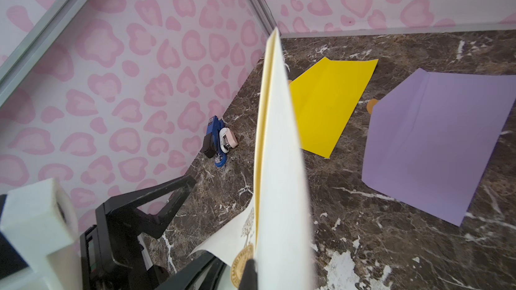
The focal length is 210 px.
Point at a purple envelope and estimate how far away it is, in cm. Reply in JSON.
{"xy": [437, 121], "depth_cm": 32.3}
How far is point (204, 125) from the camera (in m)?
0.672
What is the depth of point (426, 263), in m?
0.262
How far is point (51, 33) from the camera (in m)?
0.379
